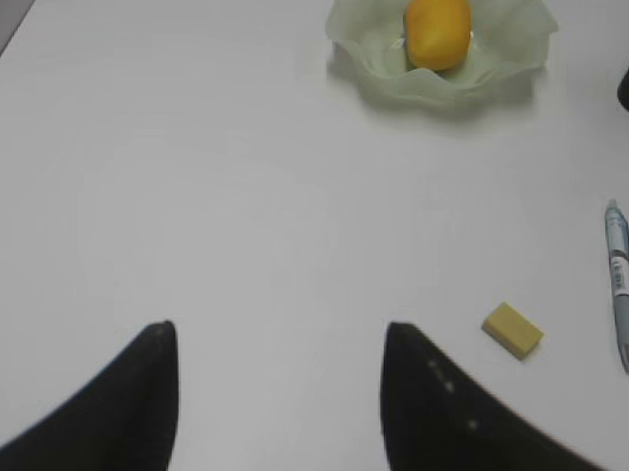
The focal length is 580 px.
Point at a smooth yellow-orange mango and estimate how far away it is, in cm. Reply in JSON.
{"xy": [437, 17], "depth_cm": 55.3}
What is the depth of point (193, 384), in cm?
36.8
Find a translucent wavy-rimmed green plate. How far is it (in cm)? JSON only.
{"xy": [514, 25], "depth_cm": 57.5}
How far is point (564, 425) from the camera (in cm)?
35.0
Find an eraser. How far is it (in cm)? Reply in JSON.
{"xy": [506, 324], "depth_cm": 38.4}
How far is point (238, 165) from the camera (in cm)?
49.5
